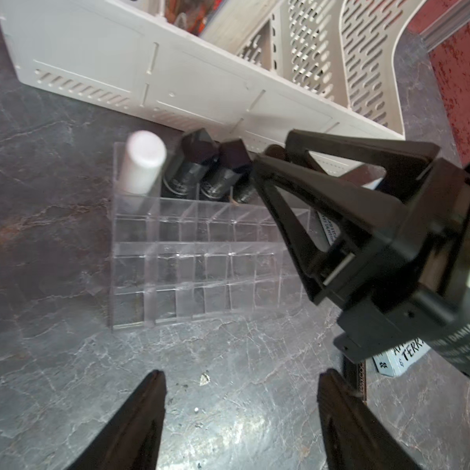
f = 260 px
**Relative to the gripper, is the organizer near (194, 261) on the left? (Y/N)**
Y

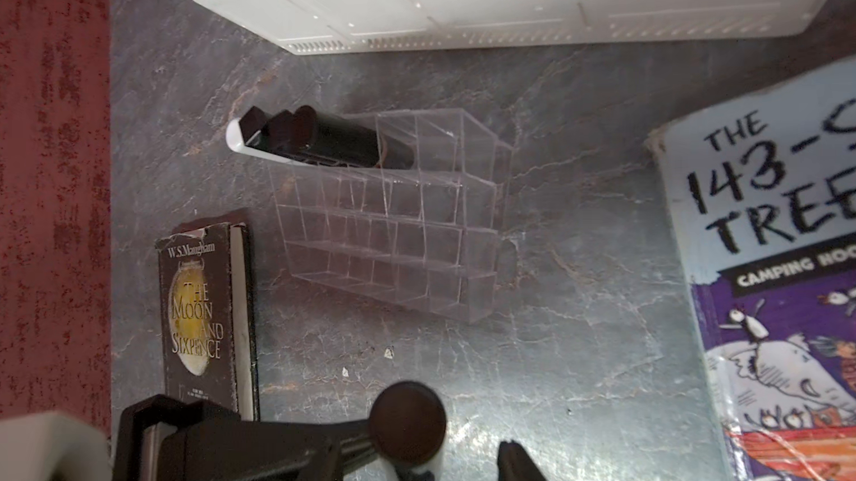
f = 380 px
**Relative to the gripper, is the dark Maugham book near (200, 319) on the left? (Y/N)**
Y

